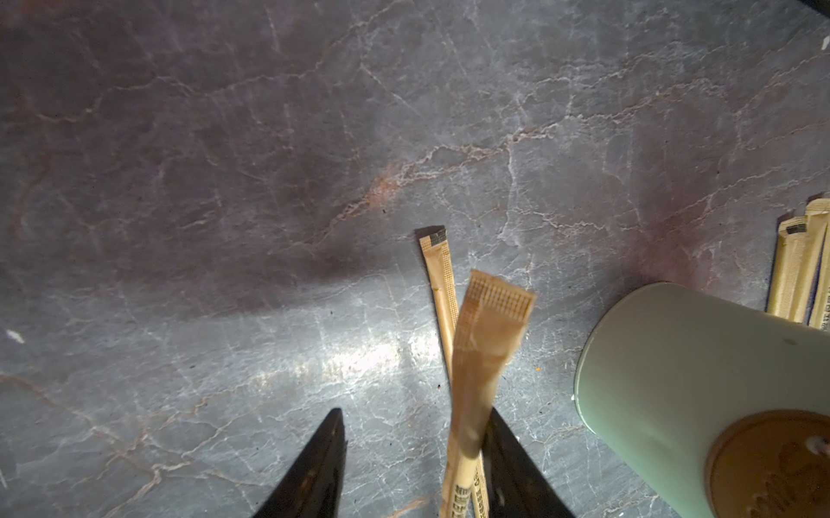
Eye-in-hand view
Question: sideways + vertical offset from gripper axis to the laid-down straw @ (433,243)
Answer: Right: 10 mm, then up: 33 mm.

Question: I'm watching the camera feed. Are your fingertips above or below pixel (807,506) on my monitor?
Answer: Above.

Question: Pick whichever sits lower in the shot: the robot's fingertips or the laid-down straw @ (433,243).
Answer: The robot's fingertips.

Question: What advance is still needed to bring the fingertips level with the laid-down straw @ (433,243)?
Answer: 59 mm.

